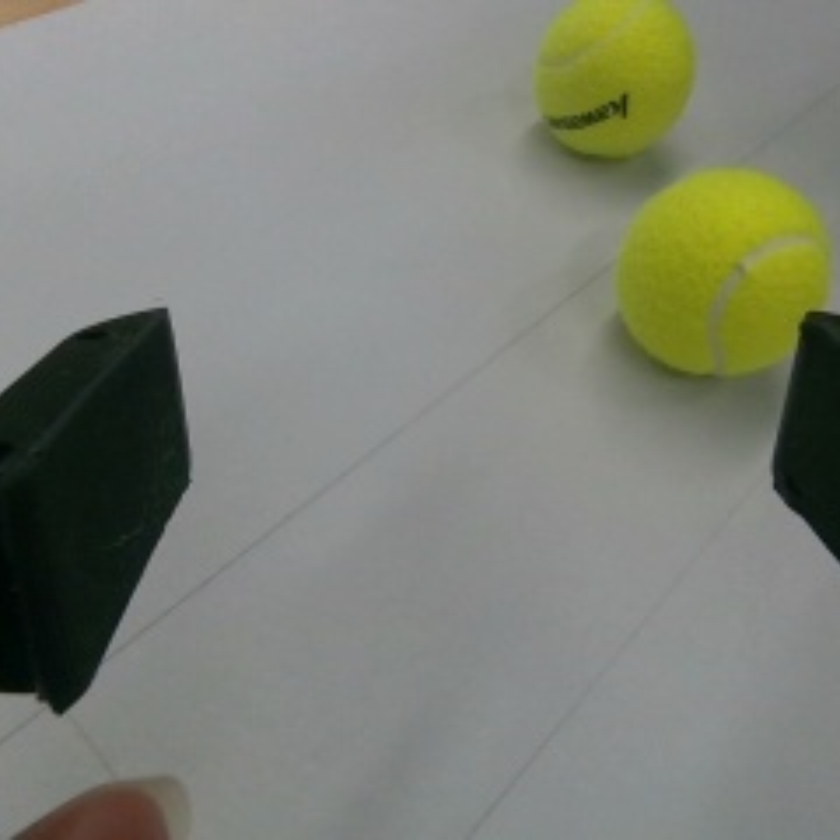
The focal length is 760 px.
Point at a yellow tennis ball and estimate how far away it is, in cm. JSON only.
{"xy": [610, 78], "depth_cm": 29.6}
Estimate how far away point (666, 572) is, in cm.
21.9
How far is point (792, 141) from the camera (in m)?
0.367
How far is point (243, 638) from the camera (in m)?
0.195
